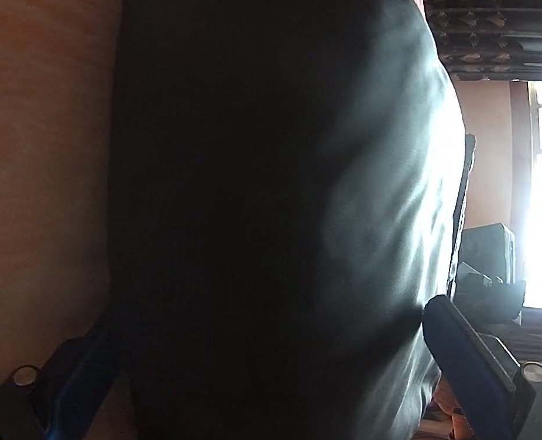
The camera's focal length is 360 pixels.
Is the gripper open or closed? The gripper is open.
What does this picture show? A large, dark, shiny, smooth-surfaced item fills most of the view beside a brown wood-like surface, with gripper fingers at the lower corners and a bright window and curtain in the background.
What is the distance between the camera and the point at (279, 179) in cm? 7.6cm.
